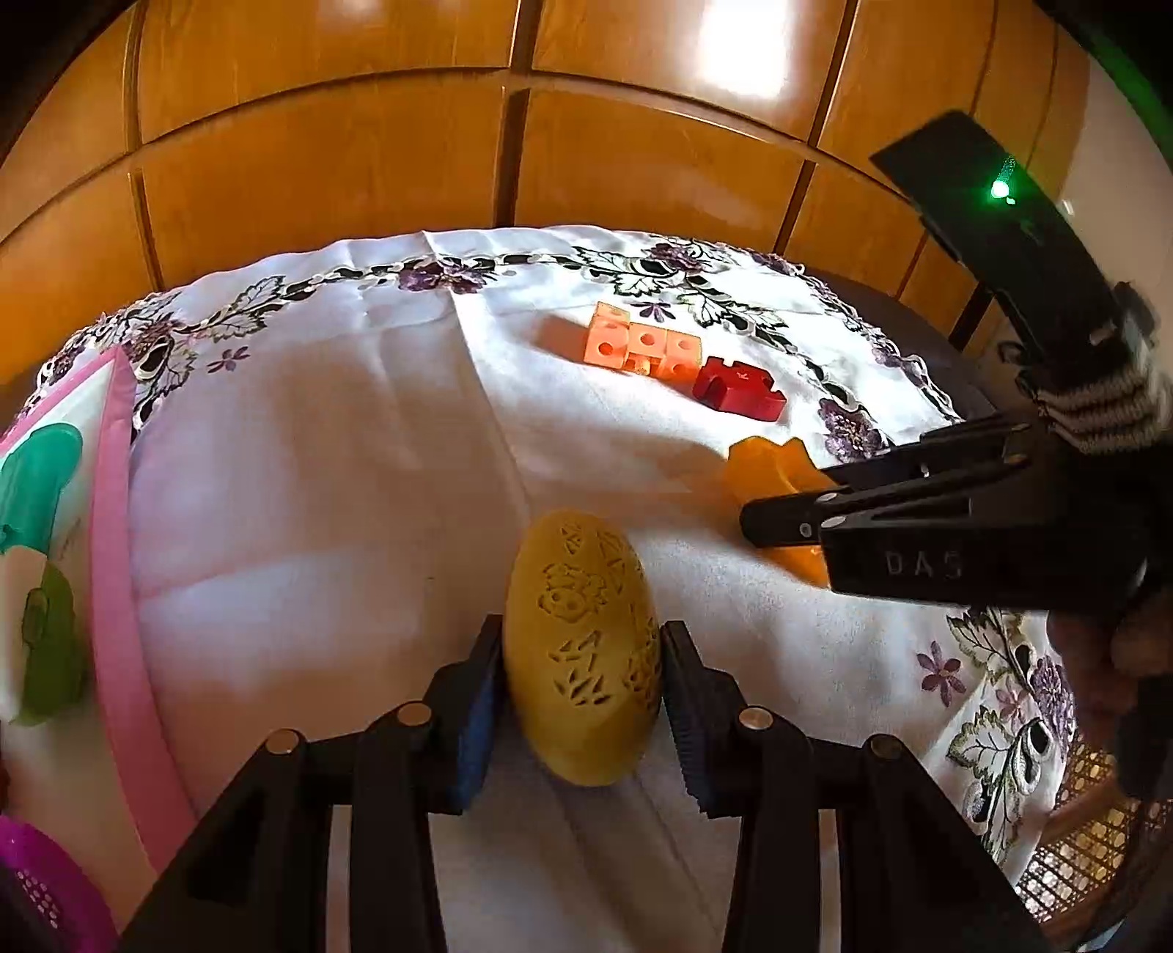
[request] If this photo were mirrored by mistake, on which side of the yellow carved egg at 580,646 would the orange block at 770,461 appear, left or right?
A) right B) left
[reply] B
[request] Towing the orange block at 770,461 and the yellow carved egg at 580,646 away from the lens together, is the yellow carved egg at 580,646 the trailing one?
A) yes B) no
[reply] A
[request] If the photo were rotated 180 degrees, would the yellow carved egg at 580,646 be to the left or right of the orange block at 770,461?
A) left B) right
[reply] B
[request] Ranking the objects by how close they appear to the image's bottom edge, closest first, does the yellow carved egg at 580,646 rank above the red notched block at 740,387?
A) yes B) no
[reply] A
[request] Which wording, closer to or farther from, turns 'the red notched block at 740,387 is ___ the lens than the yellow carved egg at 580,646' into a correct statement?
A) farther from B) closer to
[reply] A
